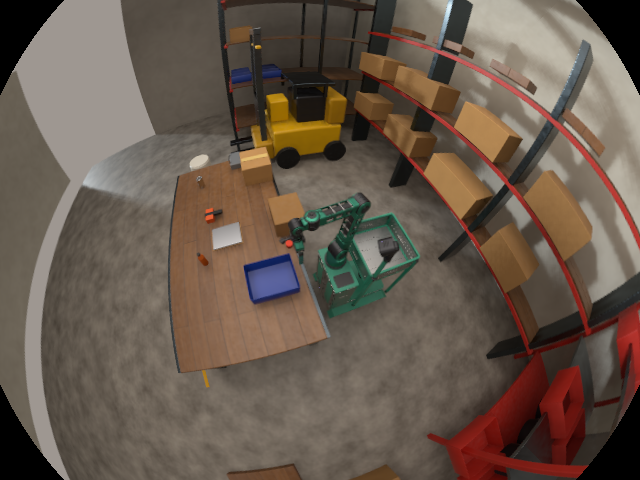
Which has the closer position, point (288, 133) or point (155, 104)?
point (288, 133)

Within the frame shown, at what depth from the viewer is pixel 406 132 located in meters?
2.496

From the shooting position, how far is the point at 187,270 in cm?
152.5

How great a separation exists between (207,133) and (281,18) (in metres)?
3.517

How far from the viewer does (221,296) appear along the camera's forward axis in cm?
144.5

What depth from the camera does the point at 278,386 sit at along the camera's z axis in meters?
1.752

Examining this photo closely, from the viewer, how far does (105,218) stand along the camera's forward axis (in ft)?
8.707

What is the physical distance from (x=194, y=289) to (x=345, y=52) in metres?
6.633

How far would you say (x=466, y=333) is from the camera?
2.109 metres

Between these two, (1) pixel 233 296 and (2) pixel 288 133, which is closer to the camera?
(1) pixel 233 296

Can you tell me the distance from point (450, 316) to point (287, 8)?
7046mm

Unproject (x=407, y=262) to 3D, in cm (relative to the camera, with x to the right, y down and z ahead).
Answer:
(65.5, 16.8, 148.5)

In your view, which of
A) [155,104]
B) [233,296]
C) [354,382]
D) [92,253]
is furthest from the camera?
[155,104]

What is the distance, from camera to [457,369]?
6.096ft

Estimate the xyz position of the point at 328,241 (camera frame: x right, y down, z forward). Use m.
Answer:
(0.110, 0.019, 2.729)

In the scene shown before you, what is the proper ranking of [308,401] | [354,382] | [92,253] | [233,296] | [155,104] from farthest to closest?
1. [155,104]
2. [92,253]
3. [354,382]
4. [308,401]
5. [233,296]

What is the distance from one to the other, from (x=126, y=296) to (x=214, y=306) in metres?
2.032

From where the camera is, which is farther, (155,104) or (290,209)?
(155,104)

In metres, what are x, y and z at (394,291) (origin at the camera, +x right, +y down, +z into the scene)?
(0.904, 0.625, 2.407)

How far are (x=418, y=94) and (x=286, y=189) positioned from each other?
2.354 metres

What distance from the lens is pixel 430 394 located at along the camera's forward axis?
5.627 feet

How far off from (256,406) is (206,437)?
0.758 metres

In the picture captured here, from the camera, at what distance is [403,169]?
3.084 m
